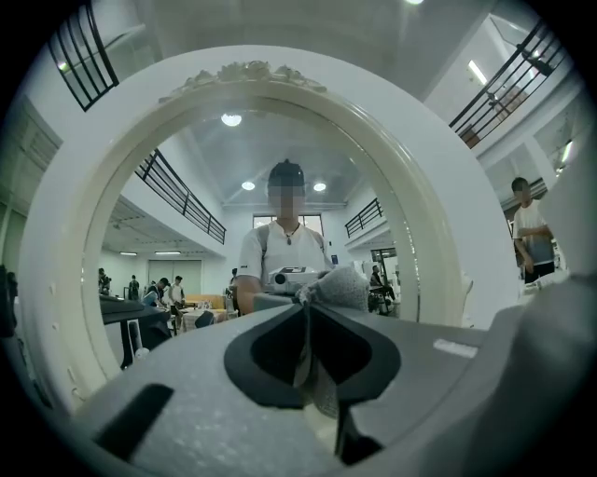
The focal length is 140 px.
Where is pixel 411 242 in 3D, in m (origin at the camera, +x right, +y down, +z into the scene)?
(0.131, 0.007, 0.144)

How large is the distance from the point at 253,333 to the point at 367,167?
0.232 meters

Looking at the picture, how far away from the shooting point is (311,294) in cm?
11.0

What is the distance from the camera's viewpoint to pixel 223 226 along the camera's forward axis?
5858 mm

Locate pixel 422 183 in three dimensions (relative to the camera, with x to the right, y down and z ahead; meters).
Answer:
(0.147, -0.065, 0.135)

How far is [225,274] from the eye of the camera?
5366 mm

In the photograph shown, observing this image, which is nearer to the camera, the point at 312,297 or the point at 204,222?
the point at 312,297

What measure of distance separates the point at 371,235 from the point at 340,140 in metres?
5.457

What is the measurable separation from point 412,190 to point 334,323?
0.547ft

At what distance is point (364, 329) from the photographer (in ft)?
0.206

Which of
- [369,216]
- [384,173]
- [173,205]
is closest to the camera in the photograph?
[384,173]

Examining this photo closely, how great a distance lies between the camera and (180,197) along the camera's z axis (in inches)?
116.56

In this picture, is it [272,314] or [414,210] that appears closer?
[272,314]

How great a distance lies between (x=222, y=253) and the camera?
5.373 metres

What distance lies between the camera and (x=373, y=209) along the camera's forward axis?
195.27 inches

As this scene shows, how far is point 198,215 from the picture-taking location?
12.685 feet

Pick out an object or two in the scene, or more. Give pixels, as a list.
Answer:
- vanity mirror (187,168)

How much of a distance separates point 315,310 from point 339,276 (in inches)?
1.35
